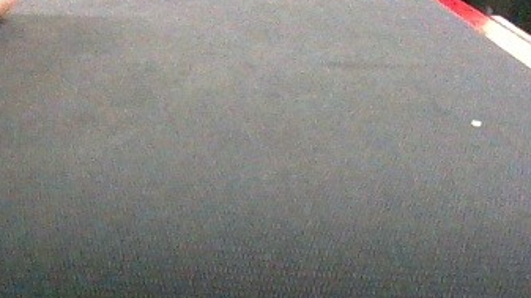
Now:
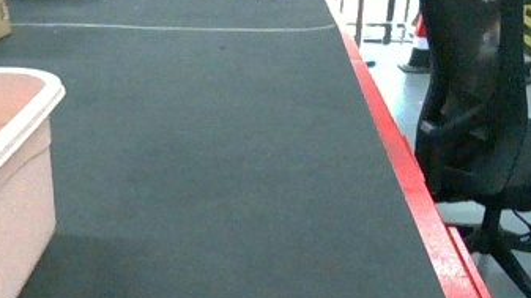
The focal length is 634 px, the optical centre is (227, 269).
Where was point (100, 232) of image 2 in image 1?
[74, 14]
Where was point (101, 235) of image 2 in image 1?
[76, 16]
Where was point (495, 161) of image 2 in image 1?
hidden
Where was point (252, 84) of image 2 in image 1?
out of view
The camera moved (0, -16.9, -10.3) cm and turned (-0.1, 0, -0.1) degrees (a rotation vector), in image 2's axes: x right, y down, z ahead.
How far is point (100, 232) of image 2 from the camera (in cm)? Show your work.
Same point in image 1: (74, 14)
Lens distortion: small
Without the rotation = (74, 14) rotated by (0.1, 0, 0.1) degrees = (74, 12)
Parallax in y = 12 − 232 = -220 px
Pixels from centre = 12 − 269 = -257 px
Depth = (focal length × move down − pixels from centre × move ahead) ÷ parallax = (634 × (-16.9) − (-257) × (-10.3)) ÷ (-220) = (-10714.6 − 2647.1) ÷ (-220) = -13361.7 ÷ (-220) = 60.7 cm
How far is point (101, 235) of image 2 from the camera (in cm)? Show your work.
Same point in image 1: (76, 16)
Lens distortion: small
Without the rotation = (76, 16) rotated by (0.1, 0, 0.1) degrees = (76, 14)
Parallax in y = 14 − 235 = -221 px
Pixels from centre = 14 − 269 = -255 px
Depth = (focal length × move down − pixels from centre × move ahead) ÷ parallax = (634 × (-16.9) − (-255) × (-10.3)) ÷ (-221) = (-10714.6 − 2626.5) ÷ (-221) = -13341.1 ÷ (-221) = 60.4 cm
